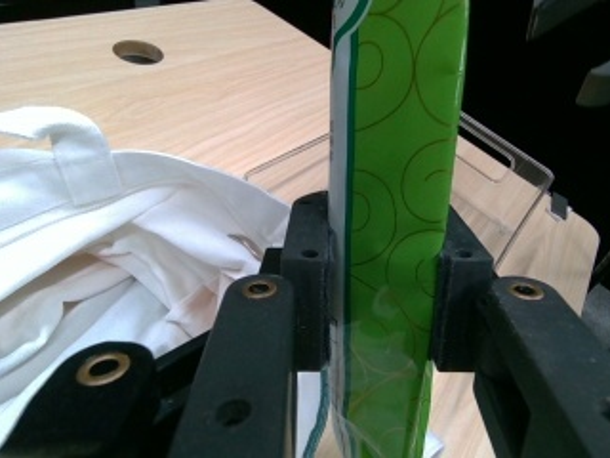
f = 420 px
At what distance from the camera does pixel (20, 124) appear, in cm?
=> 18.2 cm
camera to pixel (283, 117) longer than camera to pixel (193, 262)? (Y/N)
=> Y
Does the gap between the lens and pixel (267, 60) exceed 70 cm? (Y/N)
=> N
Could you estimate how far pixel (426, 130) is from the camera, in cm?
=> 7.5 cm
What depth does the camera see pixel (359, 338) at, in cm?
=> 9.0 cm
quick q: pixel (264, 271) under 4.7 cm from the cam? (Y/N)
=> N
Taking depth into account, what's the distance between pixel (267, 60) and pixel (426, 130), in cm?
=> 49.0 cm
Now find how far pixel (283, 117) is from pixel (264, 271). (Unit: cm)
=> 37.4 cm
